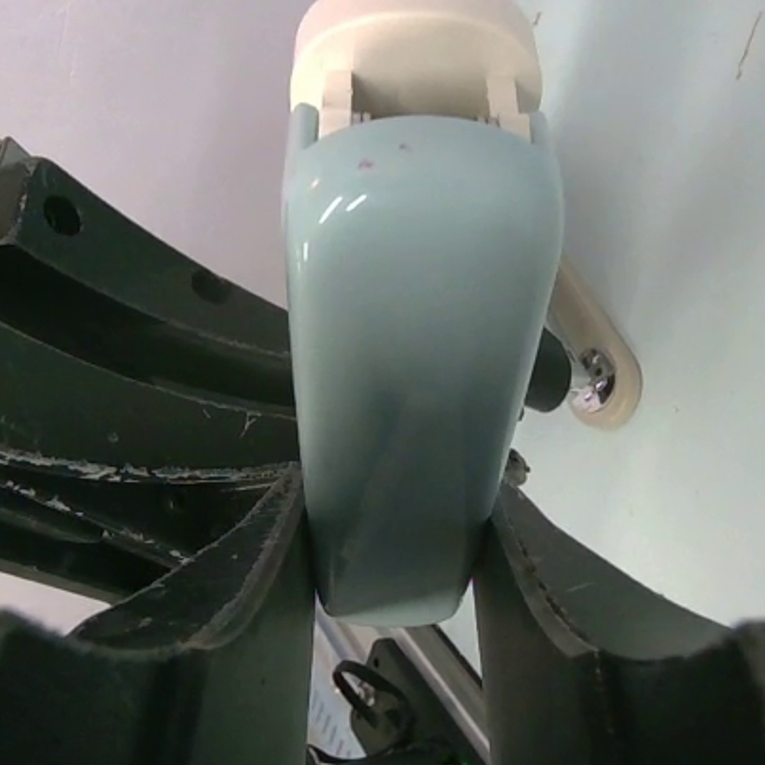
Jaw opening for the pale bluish tube near (422, 219)? Report lengths in mm.
Roughly 28 millimetres.
I want to know how far the pale bluish tube near (422, 219) is from the camera. Report lengths in mm.
Roughly 73 millimetres.
